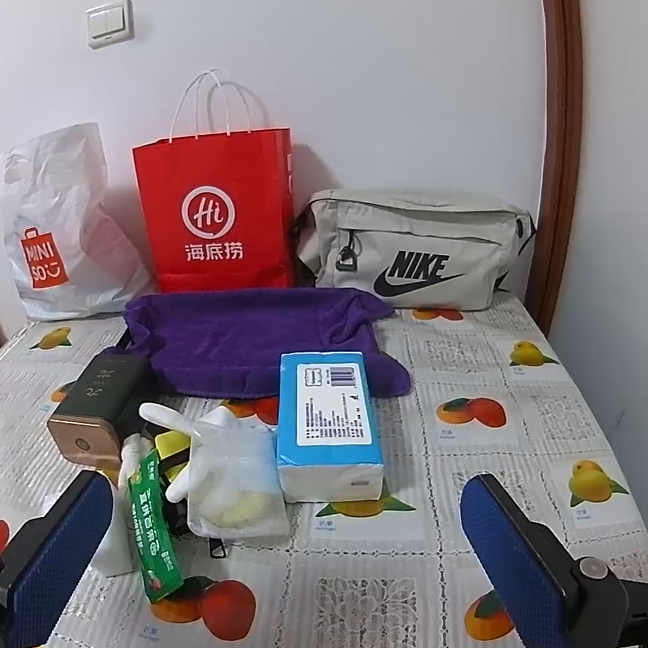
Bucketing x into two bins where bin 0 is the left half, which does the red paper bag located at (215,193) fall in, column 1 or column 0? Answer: column 0
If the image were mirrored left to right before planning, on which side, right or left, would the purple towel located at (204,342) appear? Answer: right
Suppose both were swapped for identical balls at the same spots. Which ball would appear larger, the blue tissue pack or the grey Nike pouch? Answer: the blue tissue pack
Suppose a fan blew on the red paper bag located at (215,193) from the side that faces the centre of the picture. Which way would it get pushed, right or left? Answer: left
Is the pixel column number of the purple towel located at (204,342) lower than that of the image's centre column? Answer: yes
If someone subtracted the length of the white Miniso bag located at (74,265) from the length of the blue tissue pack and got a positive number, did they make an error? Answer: yes
